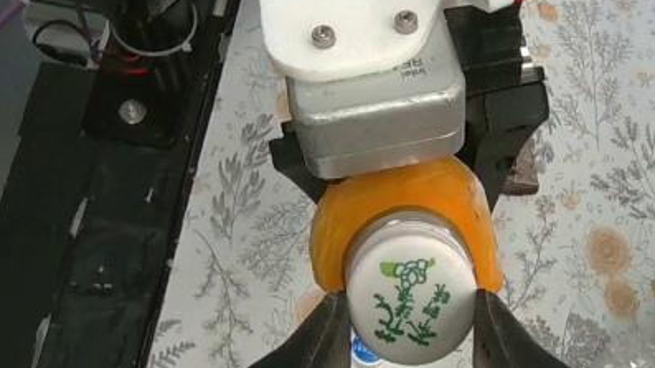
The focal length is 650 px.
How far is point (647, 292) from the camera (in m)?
0.531
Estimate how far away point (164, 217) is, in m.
0.482
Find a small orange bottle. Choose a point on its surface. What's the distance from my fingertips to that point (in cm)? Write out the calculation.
Where the fingertips would meet: pixel (413, 308), depth ≈ 14.9 cm
Small orange bottle: pixel (403, 238), depth ≈ 13.9 cm
Forward = object depth - fingertip depth = 13.9 - 14.9 = -1.0 cm
Right of the fingertips ≈ -0.2 cm
Down from the fingertips ≈ -1.6 cm
Distance = √(forward² + right² + down²) = √((-1.0)² + (-0.2)² + (-1.6)²) = 1.9 cm
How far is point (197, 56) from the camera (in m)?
0.521
